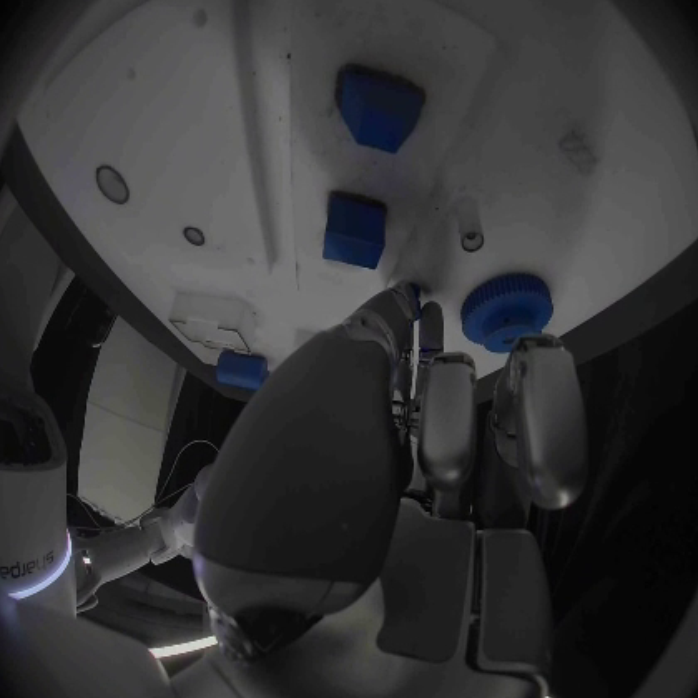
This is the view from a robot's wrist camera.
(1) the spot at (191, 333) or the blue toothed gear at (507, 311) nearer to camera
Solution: Looks like the blue toothed gear at (507, 311).
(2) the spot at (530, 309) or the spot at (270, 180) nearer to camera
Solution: Looks like the spot at (270, 180).
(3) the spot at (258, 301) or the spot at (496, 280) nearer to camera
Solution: Looks like the spot at (496, 280).
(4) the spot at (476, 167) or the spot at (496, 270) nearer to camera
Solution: Looks like the spot at (476, 167).
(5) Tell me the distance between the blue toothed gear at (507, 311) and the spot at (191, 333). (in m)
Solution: roughly 0.244 meters
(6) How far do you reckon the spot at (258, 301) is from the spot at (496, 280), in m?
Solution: It comes to 0.162 meters.
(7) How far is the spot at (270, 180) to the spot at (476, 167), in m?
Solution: Around 0.082 meters.
